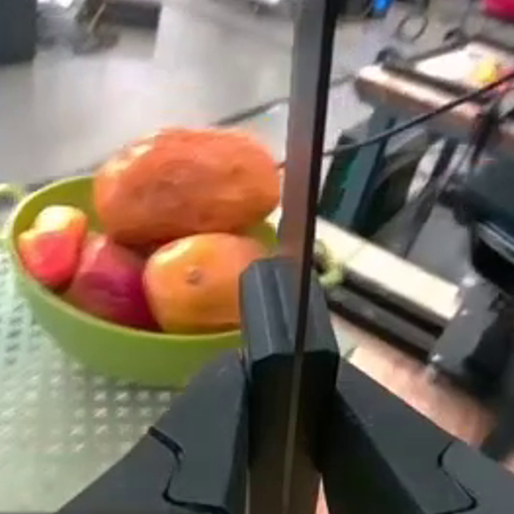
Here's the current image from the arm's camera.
For the red fruit at 49,241, the width is 3.2cm.
Along the camera's viewing axis, the red fruit at 49,241 is 31.5cm out.
